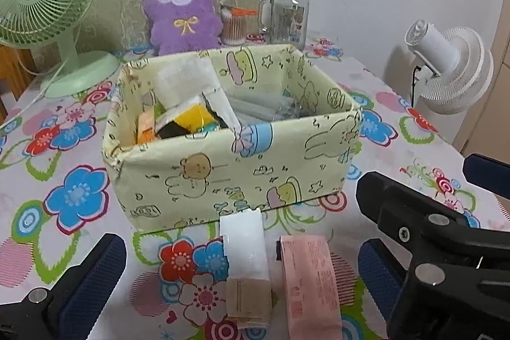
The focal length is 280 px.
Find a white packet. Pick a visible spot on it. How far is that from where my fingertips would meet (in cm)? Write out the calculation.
Where the fingertips would meet: at (239, 229), depth ≈ 13.1 cm
White packet: at (246, 248), depth ≈ 20.6 cm
Forward = object depth − fingertip depth = 20.6 − 13.1 = 7.5 cm
Right of the fingertips ≈ 0.5 cm
Down from the fingertips ≈ 3.5 cm
Total distance = √(forward² + right² + down²) = √(7.5² + 0.5² + 3.5²) = 8.3 cm
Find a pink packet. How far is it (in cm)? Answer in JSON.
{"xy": [309, 288], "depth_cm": 18.6}
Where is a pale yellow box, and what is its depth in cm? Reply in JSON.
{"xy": [237, 175], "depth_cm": 19.8}
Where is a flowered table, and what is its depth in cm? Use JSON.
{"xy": [134, 339], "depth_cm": 16.2}
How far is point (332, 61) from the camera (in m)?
0.512
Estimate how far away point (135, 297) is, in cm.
18.7
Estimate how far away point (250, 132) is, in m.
0.180
